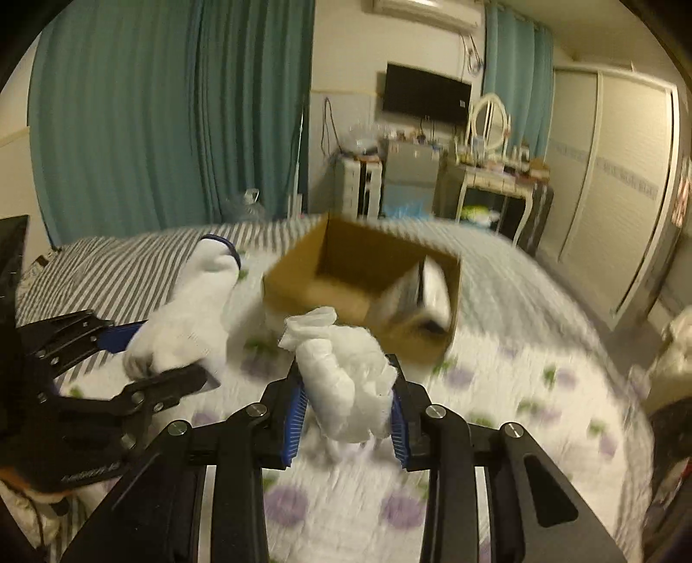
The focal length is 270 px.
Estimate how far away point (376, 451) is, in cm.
23.8
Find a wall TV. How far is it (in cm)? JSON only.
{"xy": [426, 93], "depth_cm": 159.2}
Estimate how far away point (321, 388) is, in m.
0.09
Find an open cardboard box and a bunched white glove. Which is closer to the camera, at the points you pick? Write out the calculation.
Open cardboard box: pixel (368, 282), depth ~ 45.3 cm
Bunched white glove: pixel (346, 373), depth ~ 9.5 cm
Depths: 9.5 < 45.3
Closer to the camera: bunched white glove
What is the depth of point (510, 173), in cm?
174.5
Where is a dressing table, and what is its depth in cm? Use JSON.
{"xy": [498, 173], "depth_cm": 170.1}
